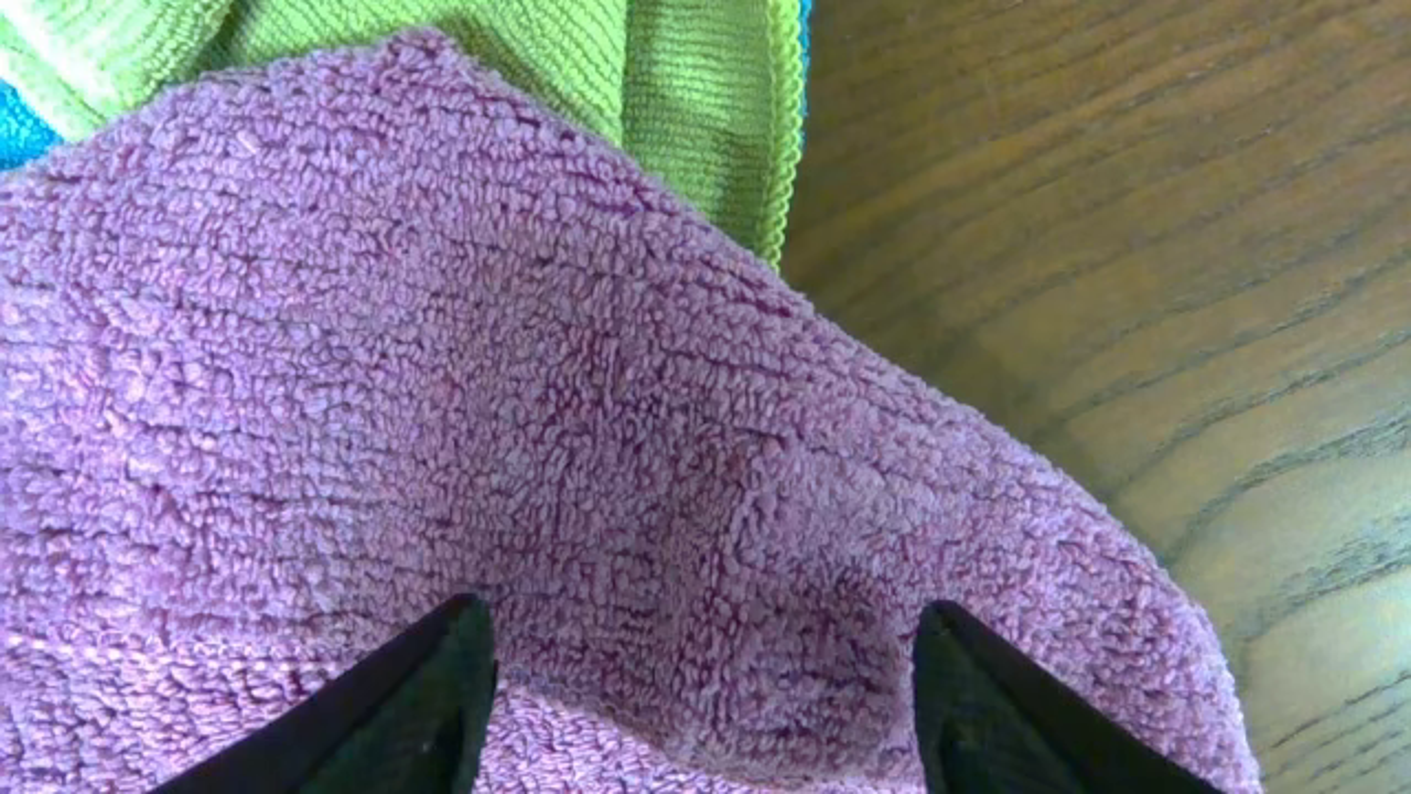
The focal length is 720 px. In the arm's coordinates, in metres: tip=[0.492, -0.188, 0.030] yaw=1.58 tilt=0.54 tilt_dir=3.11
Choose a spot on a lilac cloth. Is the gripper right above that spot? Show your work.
Lilac cloth: at (408, 373)
Where the gripper would land: (697, 656)
Gap right in the image ~ -0.038 m
Gap up in the image ~ 0.037 m
Image right, in the arm's axes = (cos(yaw), sin(yaw)) = (cos(1.58), sin(1.58)) = (-0.009, 1.000)
Image up, in the arm's axes = (-sin(yaw), cos(yaw)) = (-1.000, -0.009)
Move = gap right * image right + gap up * image up = -0.038 * (-0.009, 1.000) + 0.037 * (-1.000, -0.009) = (-0.037, -0.038) m
Target = tip + move = (0.492, -0.188) + (-0.037, -0.038) = (0.455, -0.226) m
Distance to move = sqrt((-0.037)**2 + (-0.038)**2) = 0.053 m
Lined up (within 0.02 m)? 0.053 >= 0.02, so no
